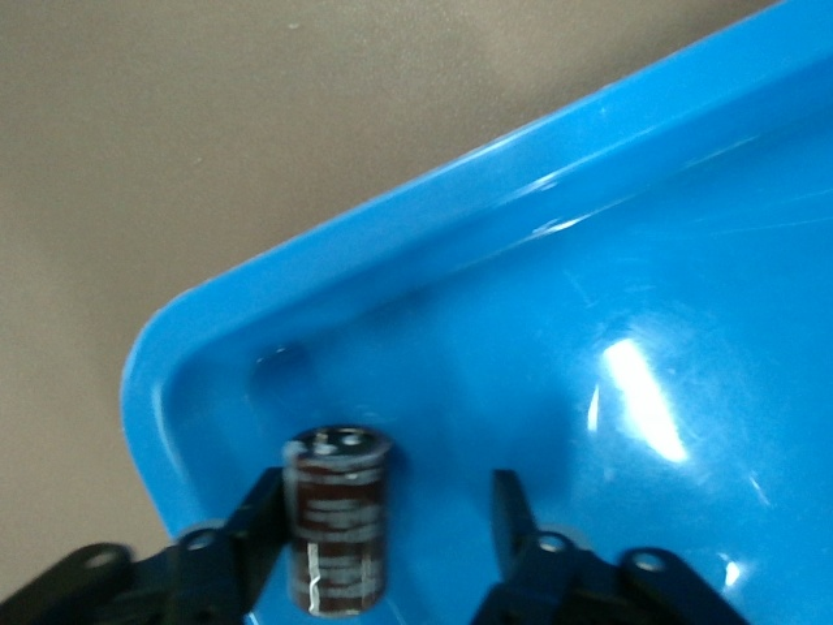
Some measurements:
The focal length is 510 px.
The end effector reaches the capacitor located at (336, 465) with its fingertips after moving 0.5 inches left, 1.0 inches up and 1.2 inches back.
